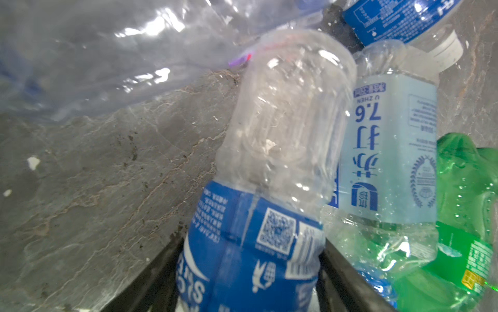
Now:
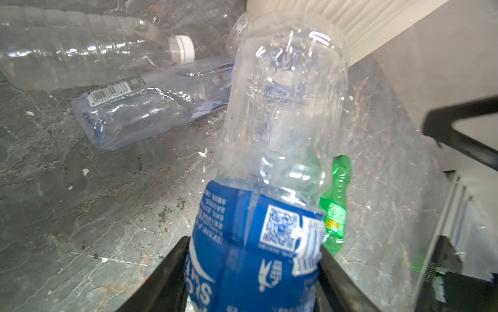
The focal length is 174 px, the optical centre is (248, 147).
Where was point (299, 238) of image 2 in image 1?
moved
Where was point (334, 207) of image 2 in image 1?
[480, 249]
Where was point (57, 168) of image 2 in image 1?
out of view
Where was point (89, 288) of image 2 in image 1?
out of view
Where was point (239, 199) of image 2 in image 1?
moved
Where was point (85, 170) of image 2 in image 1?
[33, 160]
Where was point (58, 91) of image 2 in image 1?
out of view
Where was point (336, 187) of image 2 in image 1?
[476, 209]
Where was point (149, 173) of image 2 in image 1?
[151, 165]
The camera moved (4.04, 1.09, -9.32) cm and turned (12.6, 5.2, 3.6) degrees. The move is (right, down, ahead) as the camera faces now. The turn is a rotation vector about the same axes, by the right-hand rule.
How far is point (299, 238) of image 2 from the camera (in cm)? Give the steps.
Match in image 1: it moved, so can't triangulate
Depth ≈ 6.0 cm
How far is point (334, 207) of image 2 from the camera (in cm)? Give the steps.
Match in image 1: (480, 249)
Lens distortion: small, but non-square pixels can throw off triangulation
Depth ≈ 20.2 cm
